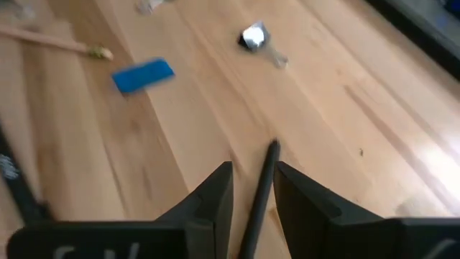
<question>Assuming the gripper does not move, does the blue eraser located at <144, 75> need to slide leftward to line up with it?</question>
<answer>No</answer>
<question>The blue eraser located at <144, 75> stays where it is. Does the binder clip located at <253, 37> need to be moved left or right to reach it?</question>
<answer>Left</answer>
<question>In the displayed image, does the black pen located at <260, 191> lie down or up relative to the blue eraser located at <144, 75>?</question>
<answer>Down</answer>
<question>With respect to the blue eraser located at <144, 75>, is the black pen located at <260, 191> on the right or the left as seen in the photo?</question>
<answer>Right</answer>
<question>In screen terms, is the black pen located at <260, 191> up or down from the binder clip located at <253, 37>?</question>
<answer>Down</answer>
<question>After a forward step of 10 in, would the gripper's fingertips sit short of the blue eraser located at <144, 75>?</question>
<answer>No</answer>
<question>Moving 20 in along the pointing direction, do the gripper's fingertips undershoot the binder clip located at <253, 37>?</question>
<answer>No</answer>
